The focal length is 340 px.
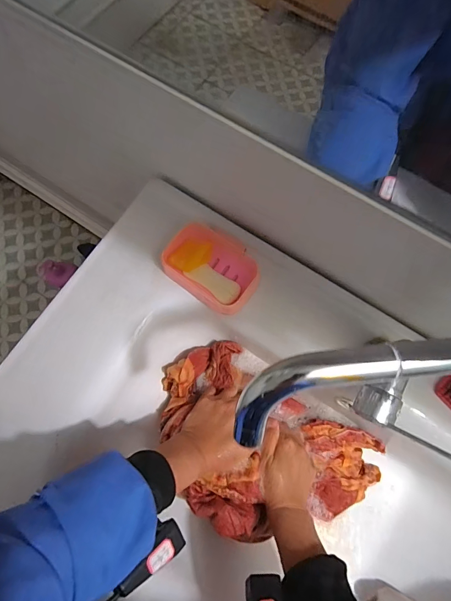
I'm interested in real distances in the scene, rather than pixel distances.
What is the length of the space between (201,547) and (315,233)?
1.437 feet

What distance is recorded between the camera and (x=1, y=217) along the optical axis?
1.313 meters

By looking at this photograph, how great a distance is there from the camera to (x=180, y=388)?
46.6 cm

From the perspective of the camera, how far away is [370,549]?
19.01 inches

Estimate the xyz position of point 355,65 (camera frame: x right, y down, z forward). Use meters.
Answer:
(0.137, -0.250, 0.355)

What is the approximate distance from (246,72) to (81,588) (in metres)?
1.958

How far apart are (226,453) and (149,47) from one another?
192.0 centimetres

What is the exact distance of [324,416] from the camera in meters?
0.504

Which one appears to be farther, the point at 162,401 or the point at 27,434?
the point at 162,401

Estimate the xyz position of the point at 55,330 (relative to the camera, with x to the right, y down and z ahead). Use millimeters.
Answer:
(-222, 40, 436)

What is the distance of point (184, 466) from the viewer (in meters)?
0.371

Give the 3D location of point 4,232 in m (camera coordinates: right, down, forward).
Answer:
(-0.856, -0.263, 1.299)

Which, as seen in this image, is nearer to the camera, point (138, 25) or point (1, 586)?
point (1, 586)

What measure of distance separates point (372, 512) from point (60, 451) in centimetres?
44.7

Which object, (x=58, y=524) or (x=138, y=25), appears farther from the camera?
(x=138, y=25)

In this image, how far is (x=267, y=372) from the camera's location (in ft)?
0.731

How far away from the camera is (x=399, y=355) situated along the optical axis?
0.678 ft

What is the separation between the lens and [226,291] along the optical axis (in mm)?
438

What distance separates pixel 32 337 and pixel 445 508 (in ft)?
1.963

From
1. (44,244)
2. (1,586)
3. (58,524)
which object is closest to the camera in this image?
(1,586)

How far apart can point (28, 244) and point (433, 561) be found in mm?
1445

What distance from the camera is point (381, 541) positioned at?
1.584ft

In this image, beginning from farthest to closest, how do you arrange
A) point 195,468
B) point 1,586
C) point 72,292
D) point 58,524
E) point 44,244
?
1. point 44,244
2. point 72,292
3. point 195,468
4. point 58,524
5. point 1,586
